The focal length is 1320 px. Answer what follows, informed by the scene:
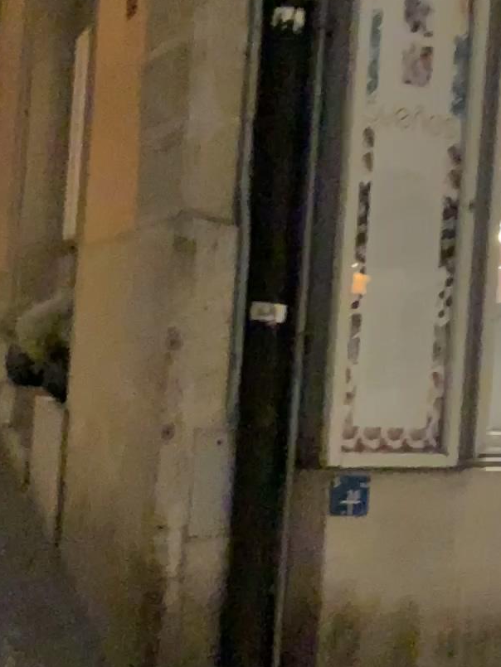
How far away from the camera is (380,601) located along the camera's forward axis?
380 centimetres

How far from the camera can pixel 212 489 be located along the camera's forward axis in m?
3.73

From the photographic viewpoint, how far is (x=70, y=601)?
4.58m

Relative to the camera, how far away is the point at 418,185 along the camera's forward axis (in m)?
3.89

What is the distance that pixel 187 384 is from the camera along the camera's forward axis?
12.2ft

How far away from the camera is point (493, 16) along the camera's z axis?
3970 mm

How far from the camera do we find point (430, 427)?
3975 mm

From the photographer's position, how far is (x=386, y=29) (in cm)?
383

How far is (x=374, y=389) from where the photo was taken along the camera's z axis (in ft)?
12.6
